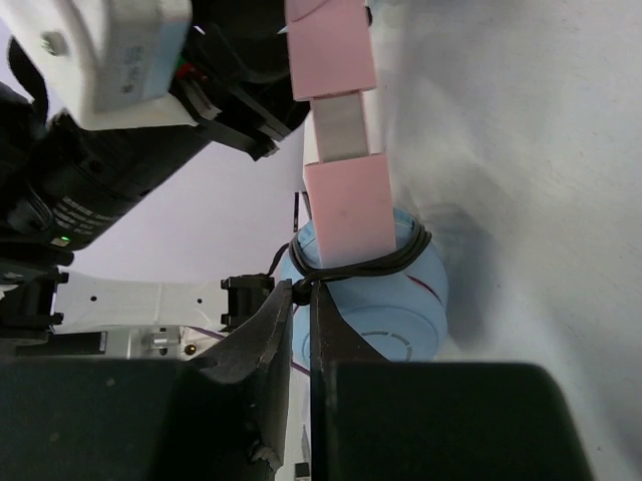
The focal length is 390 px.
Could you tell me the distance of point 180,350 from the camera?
1.067 meters

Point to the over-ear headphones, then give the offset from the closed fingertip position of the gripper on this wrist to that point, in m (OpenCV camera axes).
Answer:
(396,301), offset (0.035, 0.004, 0.001)

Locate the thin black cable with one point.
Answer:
[353, 267]

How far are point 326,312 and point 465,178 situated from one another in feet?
0.380

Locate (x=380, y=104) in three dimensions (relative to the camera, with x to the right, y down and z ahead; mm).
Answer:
(46, -110, 304)

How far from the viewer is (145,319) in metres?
0.510

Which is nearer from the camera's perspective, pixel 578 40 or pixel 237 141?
pixel 578 40

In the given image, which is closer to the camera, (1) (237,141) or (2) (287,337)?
(2) (287,337)

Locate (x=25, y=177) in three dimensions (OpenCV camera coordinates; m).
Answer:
(-0.139, -0.032, 0.182)

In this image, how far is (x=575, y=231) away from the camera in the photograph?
12.4 centimetres

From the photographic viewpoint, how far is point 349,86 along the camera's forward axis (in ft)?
0.439

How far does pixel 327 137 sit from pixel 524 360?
11.2 cm

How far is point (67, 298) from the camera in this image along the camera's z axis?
1.545 feet

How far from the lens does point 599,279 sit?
0.116 m

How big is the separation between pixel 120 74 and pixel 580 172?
0.464ft

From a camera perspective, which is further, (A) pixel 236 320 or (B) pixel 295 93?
(A) pixel 236 320

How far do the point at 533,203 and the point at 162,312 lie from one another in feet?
1.569

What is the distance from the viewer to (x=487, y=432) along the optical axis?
1.21 inches

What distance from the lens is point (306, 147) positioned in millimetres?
703
